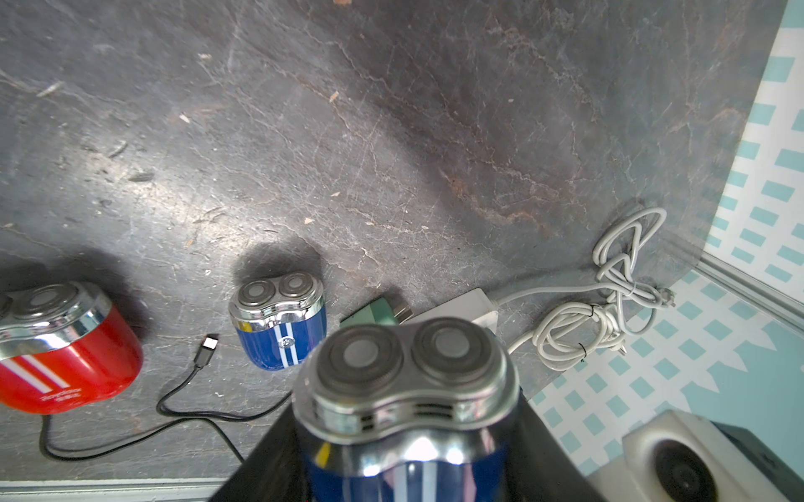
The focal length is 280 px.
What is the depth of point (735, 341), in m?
0.543
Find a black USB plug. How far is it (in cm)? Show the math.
Position in the image: (204, 352)
Edge pixels: (198, 368), (213, 334)
Size in the image = √((213 - 198)² + (368 - 334)²) = 37 px
Real size ≈ 2.6 cm
Distance = focal length · real size / size in the image = 280 · 2.6 / 37 = 19.7 cm
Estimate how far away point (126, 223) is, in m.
0.143
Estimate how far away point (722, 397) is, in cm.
51.6
